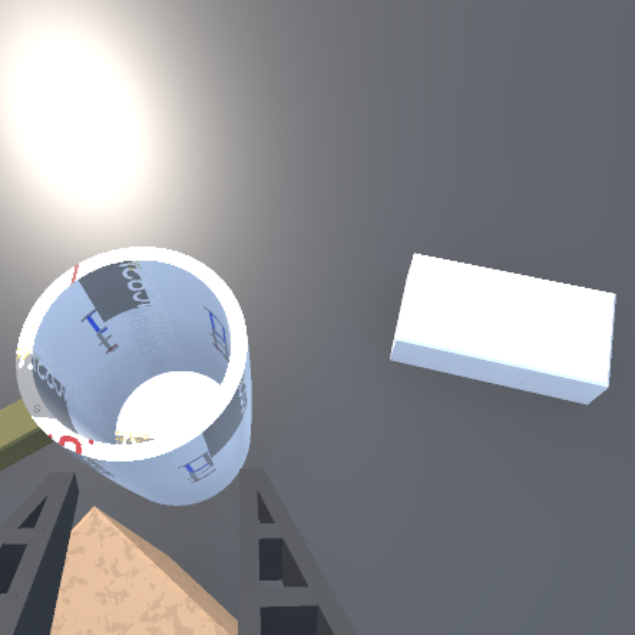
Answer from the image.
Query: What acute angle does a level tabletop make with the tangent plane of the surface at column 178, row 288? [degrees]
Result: Approximately 89°
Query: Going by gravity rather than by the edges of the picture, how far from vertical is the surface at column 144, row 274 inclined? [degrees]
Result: Approximately 1°
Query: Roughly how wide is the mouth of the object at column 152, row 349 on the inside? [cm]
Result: Approximately 4 centimeters
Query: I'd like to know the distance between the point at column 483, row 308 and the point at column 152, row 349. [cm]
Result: Approximately 10 centimeters
